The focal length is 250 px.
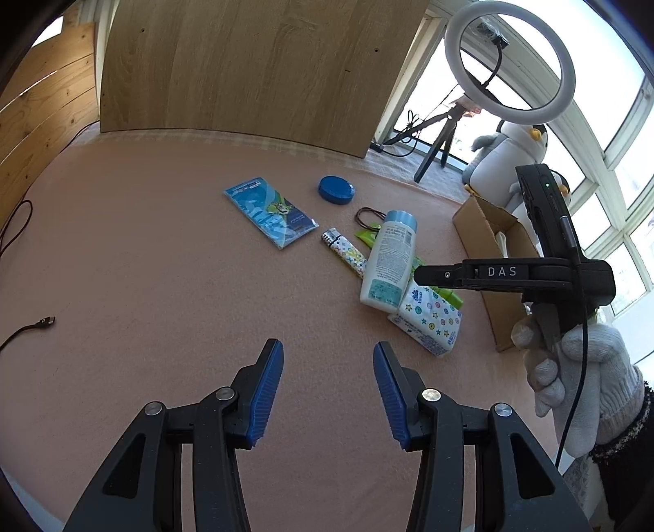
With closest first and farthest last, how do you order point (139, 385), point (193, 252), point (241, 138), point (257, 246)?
point (139, 385) < point (193, 252) < point (257, 246) < point (241, 138)

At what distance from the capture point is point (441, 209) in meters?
0.41

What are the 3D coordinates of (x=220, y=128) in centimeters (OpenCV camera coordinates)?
(-18.7, -25.9, 34.9)

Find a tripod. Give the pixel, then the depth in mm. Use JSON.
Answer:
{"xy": [451, 125], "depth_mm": 388}

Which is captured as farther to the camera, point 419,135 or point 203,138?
point 419,135

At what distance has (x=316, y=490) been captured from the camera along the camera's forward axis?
0.14 meters

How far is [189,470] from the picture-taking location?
0.12m

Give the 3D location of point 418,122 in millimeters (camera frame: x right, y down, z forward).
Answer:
(190, -331, 435)

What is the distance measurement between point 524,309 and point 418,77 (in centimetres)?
47.2

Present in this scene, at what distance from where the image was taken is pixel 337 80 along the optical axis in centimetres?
31.4

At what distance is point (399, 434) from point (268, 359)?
5.9 centimetres

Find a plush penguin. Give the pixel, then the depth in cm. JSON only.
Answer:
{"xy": [510, 151], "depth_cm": 41.8}

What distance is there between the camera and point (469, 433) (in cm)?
6.0

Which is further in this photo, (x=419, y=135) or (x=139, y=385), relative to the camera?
(x=419, y=135)

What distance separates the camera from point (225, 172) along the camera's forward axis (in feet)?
0.97

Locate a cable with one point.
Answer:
[29,327]

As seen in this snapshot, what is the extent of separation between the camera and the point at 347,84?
0.32m

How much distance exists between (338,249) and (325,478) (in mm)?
220

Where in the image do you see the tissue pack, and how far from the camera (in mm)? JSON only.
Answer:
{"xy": [429, 323], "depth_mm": 229}

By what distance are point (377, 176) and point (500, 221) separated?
0.27 meters

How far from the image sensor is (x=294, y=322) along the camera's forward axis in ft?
0.72
